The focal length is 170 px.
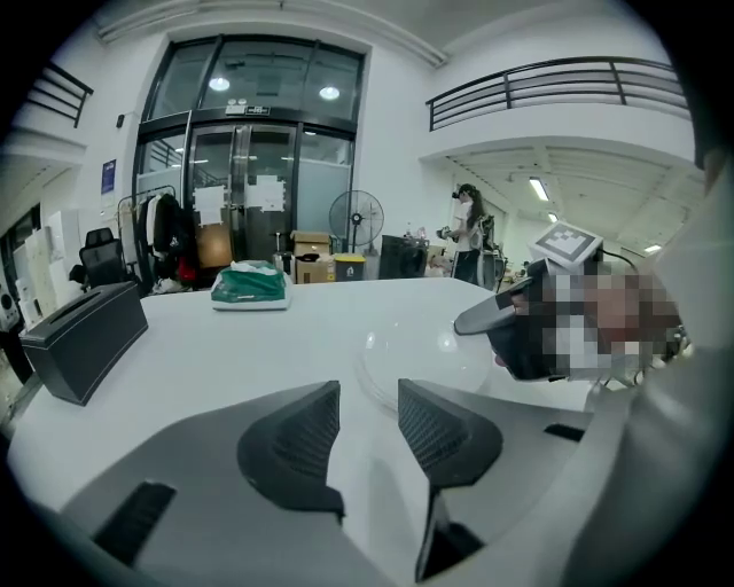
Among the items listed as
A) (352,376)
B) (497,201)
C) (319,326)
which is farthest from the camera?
(497,201)

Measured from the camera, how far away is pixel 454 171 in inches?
119.40

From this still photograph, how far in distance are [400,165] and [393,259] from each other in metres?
1.711

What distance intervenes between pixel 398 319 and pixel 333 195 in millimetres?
2907

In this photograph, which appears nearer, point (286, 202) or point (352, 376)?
point (352, 376)

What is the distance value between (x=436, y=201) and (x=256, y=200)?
127.77 inches

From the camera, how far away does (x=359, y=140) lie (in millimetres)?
2197

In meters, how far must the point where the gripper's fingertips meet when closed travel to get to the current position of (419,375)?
0.115

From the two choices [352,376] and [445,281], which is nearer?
[352,376]

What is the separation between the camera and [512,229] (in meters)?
4.258

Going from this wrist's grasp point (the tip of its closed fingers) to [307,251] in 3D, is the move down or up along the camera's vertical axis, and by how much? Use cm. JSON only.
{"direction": "up", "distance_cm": 67.4}

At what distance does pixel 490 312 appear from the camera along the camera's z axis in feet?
0.525

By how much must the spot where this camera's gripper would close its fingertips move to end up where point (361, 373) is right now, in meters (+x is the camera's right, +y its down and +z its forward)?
(-0.013, 0.042, 0.094)

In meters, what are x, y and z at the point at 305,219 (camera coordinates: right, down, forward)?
(-0.962, -1.235, 2.552)

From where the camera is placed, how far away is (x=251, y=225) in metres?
2.198

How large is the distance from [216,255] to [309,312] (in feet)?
9.344

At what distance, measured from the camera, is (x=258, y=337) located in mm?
242

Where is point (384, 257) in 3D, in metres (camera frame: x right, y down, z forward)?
(0.302, -0.626, 2.708)

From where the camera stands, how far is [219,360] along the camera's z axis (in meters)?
0.183

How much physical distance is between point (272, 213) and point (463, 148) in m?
3.098

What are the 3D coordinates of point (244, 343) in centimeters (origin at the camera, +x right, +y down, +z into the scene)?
(-18.2, 7.1, 22.5)

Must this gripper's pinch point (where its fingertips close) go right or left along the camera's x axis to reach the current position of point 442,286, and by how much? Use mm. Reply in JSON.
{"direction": "right", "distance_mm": 271}

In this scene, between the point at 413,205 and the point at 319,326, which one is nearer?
the point at 319,326

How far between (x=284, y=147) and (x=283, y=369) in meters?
3.103

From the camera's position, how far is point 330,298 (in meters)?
0.412

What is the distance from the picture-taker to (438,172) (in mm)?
2883

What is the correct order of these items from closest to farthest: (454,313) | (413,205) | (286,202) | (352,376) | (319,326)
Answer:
(352,376) < (319,326) < (454,313) < (286,202) < (413,205)
